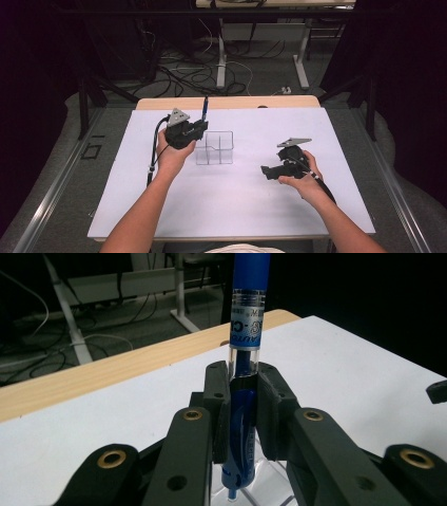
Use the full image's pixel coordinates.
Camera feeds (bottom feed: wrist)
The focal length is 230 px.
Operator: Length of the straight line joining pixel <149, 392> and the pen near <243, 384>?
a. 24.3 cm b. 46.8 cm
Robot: a
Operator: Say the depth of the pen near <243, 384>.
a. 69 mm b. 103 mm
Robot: b
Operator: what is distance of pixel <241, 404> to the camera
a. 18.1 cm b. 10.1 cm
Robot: b
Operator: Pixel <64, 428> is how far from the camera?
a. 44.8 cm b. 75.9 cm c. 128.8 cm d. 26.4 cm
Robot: d
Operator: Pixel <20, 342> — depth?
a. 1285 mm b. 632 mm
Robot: a
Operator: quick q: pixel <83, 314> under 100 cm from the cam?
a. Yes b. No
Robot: b
